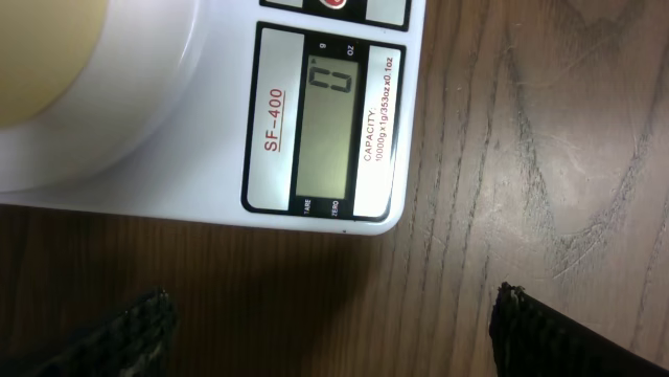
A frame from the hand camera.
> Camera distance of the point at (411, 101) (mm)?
Its depth is about 132 millimeters.
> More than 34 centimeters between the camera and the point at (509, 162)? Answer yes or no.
no
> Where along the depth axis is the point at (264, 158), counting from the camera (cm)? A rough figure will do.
Estimated at 12 centimeters.
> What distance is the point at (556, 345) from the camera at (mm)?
Maybe 72 millimeters.
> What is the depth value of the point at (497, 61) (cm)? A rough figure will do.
15 centimeters or so.
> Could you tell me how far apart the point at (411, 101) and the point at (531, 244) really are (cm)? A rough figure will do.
9 centimeters
